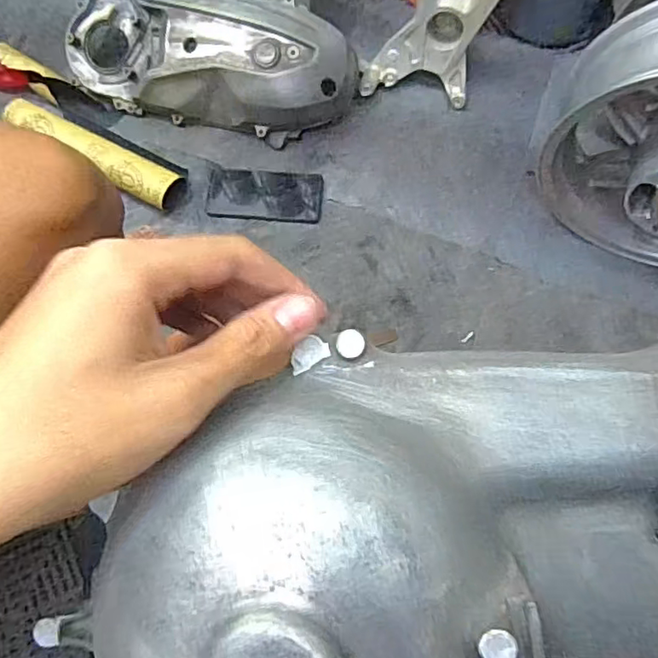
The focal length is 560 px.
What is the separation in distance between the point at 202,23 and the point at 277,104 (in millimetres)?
147

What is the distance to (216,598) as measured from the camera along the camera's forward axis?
0.581ft

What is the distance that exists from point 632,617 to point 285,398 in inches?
6.37

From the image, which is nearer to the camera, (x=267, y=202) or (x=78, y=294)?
(x=78, y=294)

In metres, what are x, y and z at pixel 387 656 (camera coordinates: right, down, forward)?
(0.018, 0.101, 0.172)

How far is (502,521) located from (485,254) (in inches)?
24.86

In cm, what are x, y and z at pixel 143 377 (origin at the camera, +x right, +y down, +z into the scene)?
(-6.0, 1.6, 18.2)

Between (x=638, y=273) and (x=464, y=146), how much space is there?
31.0 cm

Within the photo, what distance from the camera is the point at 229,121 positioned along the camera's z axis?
83.0 centimetres

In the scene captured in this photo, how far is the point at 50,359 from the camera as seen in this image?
0.169 metres

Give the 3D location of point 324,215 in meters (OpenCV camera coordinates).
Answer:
(-0.007, -0.166, 0.817)

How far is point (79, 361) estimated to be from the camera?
17.2cm

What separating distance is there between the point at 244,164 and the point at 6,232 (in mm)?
557

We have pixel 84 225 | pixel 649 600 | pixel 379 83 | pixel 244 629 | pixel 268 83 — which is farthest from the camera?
pixel 379 83

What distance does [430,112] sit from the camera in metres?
0.866

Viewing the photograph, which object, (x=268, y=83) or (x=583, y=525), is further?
(x=268, y=83)

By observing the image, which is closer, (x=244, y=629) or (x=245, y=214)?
(x=244, y=629)

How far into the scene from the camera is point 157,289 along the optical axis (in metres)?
0.190

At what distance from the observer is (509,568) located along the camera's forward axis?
20.4 cm

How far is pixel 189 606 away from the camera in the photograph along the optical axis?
0.587ft

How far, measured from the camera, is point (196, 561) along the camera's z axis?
0.595 ft

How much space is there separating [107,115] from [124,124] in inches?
1.24

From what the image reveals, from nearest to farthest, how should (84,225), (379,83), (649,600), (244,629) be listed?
(244,629), (649,600), (84,225), (379,83)
